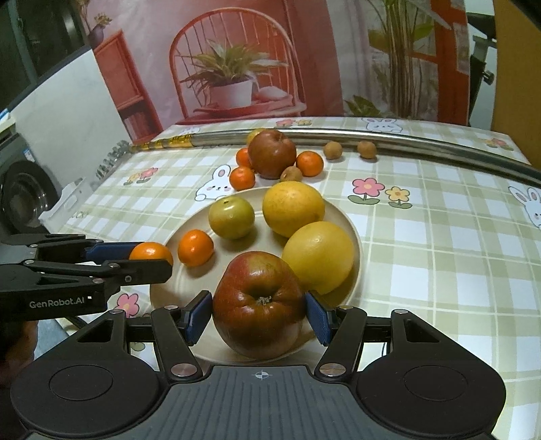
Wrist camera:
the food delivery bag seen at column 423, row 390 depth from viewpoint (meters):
Not in view
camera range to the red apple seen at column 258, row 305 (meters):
0.124
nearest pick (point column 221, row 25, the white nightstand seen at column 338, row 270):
No white nightstand visible
